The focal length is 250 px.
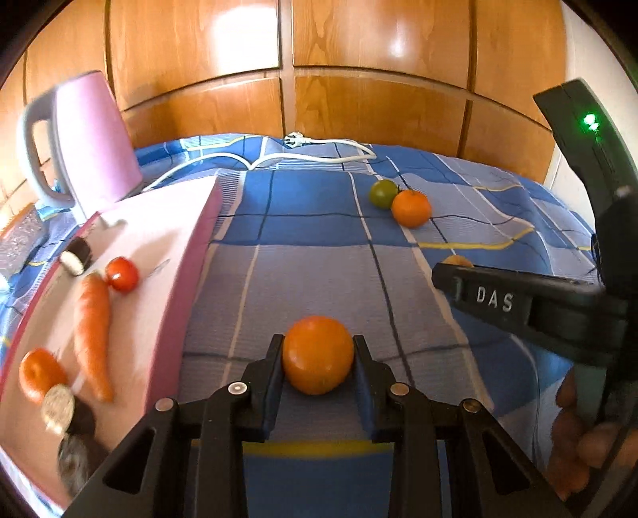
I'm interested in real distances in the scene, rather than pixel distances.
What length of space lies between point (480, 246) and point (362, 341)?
0.185 metres

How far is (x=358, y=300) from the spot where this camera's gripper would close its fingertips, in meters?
0.043

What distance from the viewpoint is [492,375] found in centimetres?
11.0

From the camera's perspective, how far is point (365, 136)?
428 mm

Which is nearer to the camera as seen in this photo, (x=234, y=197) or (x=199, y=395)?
(x=199, y=395)

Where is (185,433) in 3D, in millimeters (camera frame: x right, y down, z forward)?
(-44, 52, 61)

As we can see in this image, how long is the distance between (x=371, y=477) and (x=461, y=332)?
0.341 ft

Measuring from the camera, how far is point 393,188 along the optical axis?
0.235 metres

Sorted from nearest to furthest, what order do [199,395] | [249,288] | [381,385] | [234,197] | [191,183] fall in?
[381,385]
[199,395]
[249,288]
[191,183]
[234,197]

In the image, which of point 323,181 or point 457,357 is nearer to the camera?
point 457,357

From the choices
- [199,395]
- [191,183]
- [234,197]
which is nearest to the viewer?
[199,395]

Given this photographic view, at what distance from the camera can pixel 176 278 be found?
0.401ft

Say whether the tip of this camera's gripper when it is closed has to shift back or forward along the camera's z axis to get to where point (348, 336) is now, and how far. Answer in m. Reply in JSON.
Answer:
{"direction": "back", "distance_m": 0.023}

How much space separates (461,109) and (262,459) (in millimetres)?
630

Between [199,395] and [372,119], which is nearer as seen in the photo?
[199,395]

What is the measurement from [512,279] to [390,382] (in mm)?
57

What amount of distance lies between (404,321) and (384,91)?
0.449 metres

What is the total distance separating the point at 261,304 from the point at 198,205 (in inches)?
6.33

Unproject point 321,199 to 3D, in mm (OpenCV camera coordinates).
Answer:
(4, -85, 256)

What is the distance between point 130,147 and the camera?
261 mm

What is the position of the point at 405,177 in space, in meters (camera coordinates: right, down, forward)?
(0.123, -0.139, 0.305)

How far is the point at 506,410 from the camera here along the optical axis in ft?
0.297

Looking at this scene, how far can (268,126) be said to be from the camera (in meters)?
0.403

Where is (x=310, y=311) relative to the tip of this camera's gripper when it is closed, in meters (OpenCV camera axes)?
(-0.004, -0.014, 0.020)

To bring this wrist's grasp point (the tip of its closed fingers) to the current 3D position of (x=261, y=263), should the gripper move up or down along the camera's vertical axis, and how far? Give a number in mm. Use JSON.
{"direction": "up", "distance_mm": 45}

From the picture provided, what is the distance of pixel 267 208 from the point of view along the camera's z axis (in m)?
0.243

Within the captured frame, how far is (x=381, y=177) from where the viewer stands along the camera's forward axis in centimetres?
30.6
